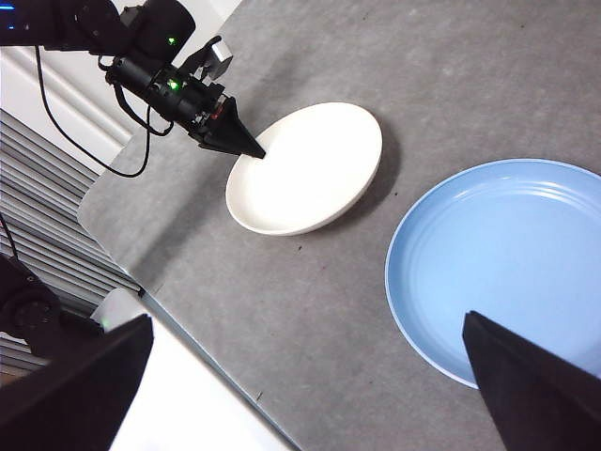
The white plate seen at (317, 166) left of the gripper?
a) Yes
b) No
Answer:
b
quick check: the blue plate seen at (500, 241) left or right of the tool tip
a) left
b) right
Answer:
b
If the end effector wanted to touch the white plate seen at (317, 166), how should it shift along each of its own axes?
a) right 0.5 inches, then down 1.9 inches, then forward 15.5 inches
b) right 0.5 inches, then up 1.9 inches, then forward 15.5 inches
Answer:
a
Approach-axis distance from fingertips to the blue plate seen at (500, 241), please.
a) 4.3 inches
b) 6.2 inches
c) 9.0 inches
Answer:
c
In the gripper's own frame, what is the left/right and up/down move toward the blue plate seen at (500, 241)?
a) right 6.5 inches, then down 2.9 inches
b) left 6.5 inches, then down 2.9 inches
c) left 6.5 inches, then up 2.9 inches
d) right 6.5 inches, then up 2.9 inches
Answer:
a
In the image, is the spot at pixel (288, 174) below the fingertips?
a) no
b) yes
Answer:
a
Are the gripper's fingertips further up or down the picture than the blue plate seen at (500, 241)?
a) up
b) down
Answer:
b
